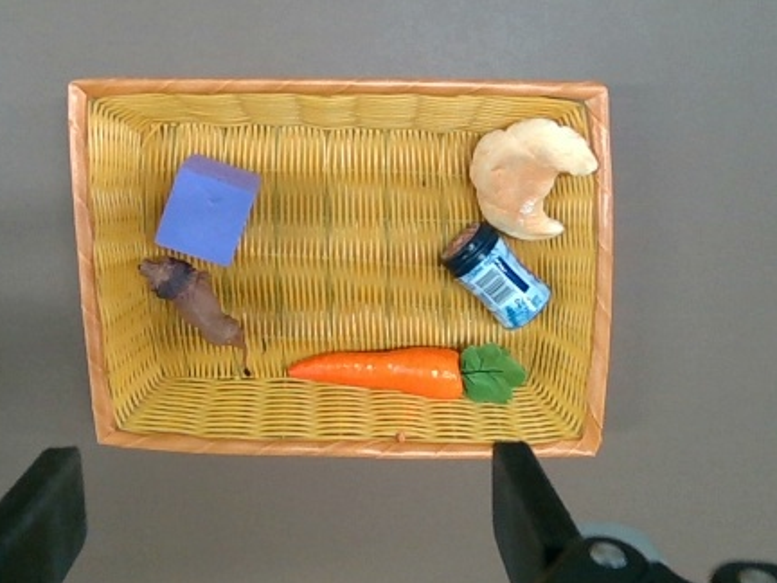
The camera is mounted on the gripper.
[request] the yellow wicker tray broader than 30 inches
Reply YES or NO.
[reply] NO
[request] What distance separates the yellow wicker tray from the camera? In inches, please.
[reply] 22.4
